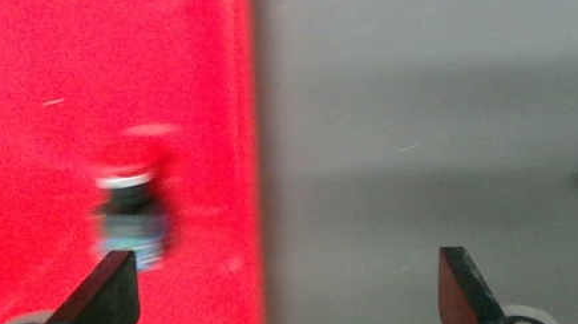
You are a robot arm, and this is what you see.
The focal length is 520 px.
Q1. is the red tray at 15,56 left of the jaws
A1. Yes

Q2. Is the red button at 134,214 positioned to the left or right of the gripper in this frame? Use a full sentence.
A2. For alignment with the red button at 134,214, the direction of travel is left.

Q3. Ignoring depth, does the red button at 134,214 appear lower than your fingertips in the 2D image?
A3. No.

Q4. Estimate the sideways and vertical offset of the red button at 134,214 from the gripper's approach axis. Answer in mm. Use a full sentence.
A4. The in-plane displacement from the gripper axis to the red button at 134,214 amounts to 105 millimetres to the left and 28 millimetres down.

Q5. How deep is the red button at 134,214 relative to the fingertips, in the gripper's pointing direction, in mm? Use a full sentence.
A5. Projected onto the approach axis, the distance from the fingertips to the red button at 134,214 comes to 148 millimetres.

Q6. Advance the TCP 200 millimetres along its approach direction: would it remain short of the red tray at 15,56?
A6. No

